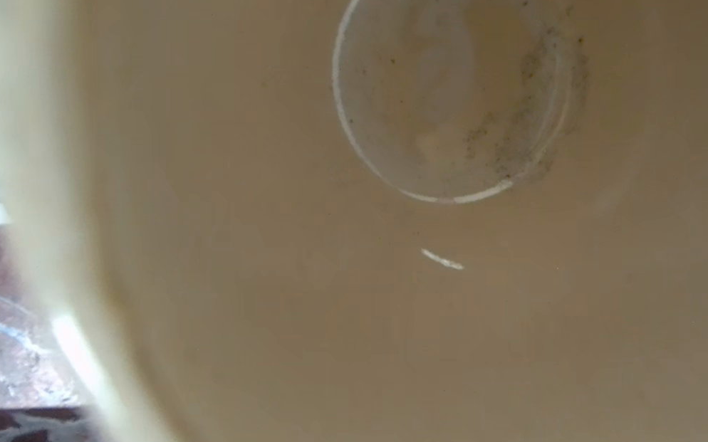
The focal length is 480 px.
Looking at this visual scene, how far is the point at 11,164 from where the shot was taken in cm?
3.9

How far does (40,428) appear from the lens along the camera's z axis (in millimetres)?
143

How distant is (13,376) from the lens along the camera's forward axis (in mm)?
138

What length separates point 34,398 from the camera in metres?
0.140

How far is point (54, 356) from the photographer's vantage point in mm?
137
